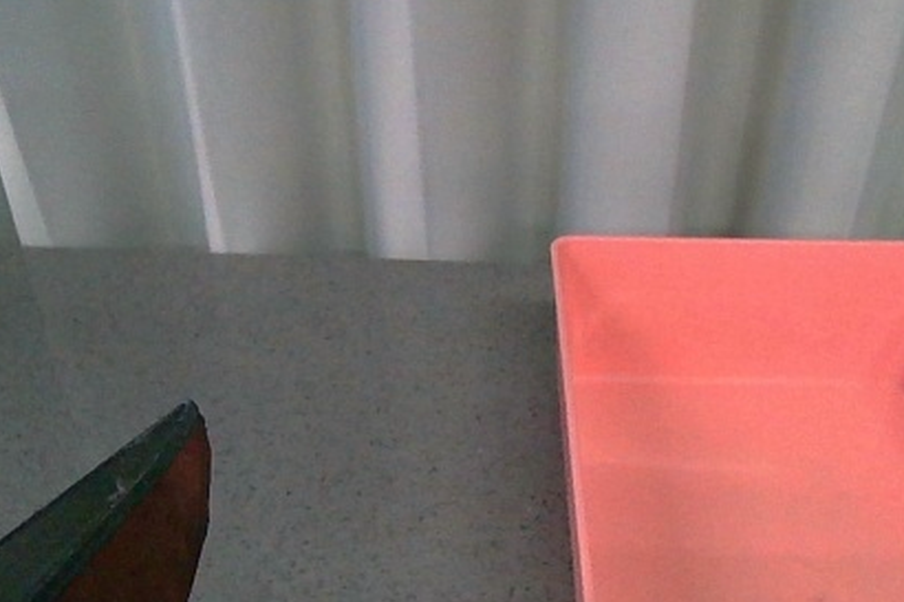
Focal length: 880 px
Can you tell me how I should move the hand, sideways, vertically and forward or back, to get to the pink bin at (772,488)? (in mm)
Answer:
150 mm right, 298 mm down and 277 mm forward, relative to the hand.
